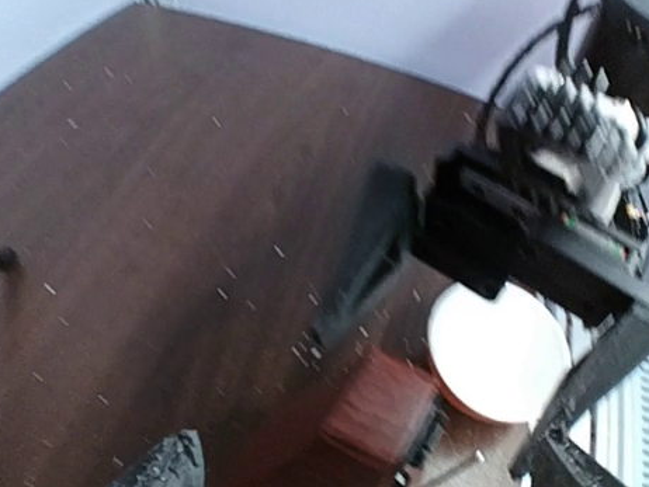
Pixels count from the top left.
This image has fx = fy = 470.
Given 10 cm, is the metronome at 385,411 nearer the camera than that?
no
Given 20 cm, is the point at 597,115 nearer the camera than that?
yes
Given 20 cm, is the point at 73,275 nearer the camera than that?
no
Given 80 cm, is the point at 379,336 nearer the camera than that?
yes
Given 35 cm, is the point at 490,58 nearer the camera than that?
no
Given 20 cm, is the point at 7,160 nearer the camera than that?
no
